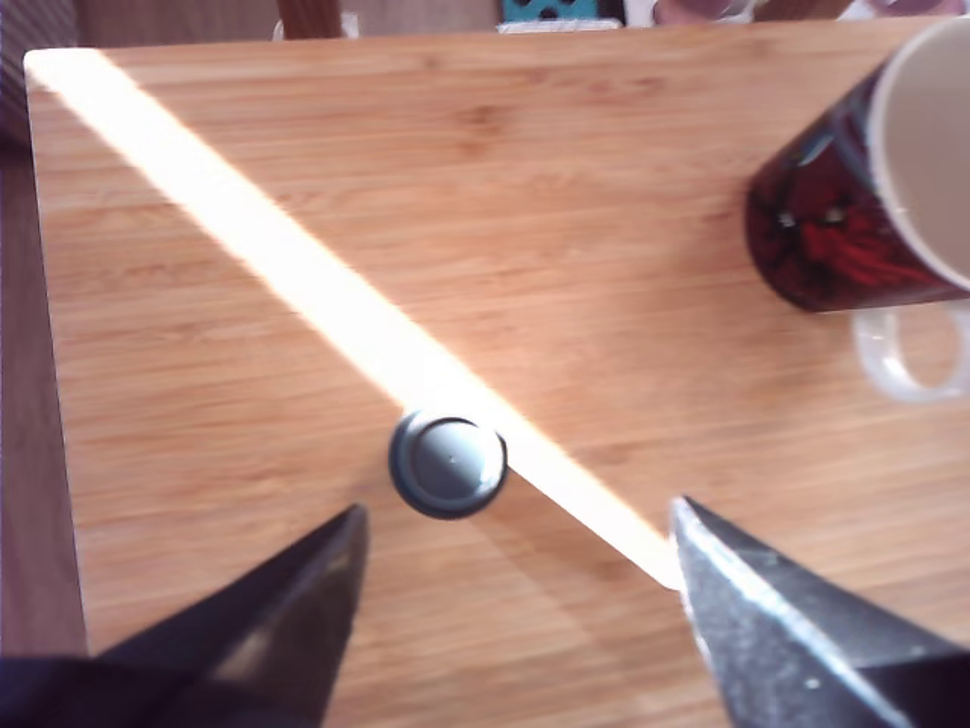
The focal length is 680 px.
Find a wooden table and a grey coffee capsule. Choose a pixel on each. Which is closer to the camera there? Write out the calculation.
Wooden table: at (607, 228), depth ≈ 25.8 cm
Grey coffee capsule: at (447, 464), depth ≈ 20.1 cm
Depths: 20.1 < 25.8
Closer to the camera: grey coffee capsule
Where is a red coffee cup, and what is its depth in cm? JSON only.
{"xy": [864, 182], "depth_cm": 19.7}
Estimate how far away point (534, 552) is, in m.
0.245
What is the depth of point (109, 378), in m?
0.225
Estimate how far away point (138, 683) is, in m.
0.067
